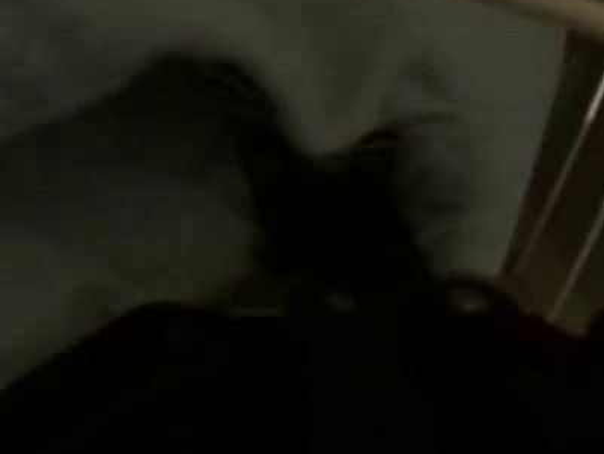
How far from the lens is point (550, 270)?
1.125 feet

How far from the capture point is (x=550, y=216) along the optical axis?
0.351 m

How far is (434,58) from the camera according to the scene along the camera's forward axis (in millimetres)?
135

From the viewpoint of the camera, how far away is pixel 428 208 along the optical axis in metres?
0.144
